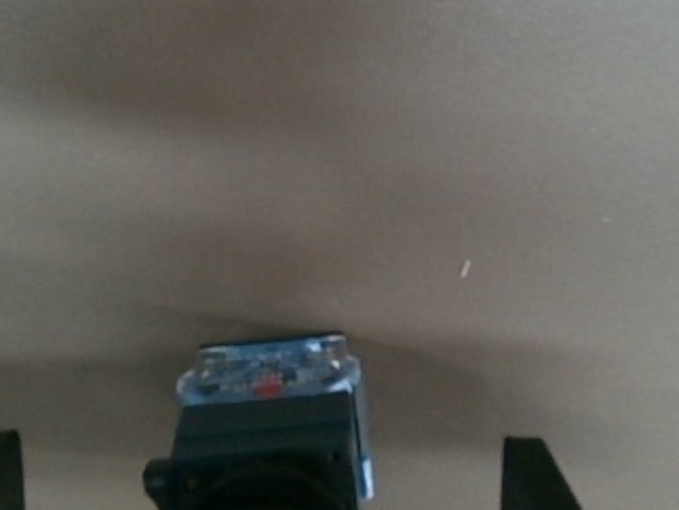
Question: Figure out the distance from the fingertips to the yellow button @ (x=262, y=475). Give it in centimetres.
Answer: 3.2

